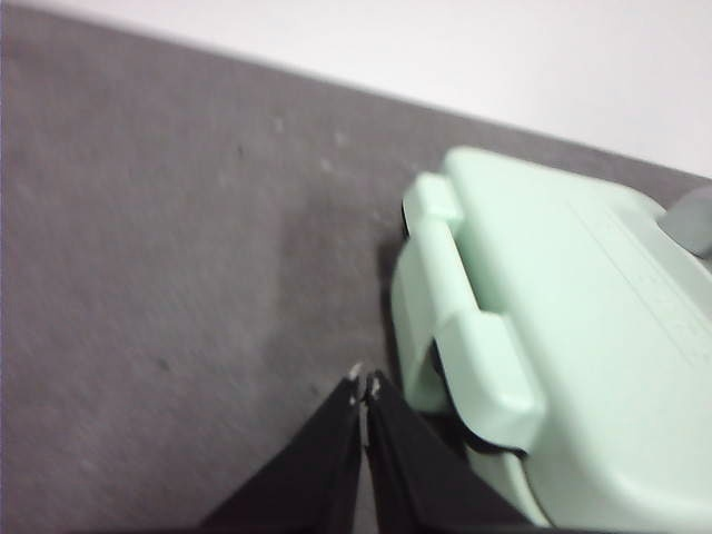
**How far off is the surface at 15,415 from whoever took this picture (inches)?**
Roughly 7.9 inches.

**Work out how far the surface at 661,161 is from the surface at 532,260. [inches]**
Roughly 27.7 inches.

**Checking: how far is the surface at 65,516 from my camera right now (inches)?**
Roughly 7.1 inches.

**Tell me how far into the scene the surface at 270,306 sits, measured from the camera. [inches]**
Roughly 11.6 inches.

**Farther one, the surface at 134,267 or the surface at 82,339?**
The surface at 134,267.

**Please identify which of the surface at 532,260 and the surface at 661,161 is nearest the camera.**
The surface at 532,260.

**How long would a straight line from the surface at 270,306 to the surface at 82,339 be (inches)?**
Roughly 3.8 inches.

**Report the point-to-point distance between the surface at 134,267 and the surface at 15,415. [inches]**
Roughly 4.0 inches.

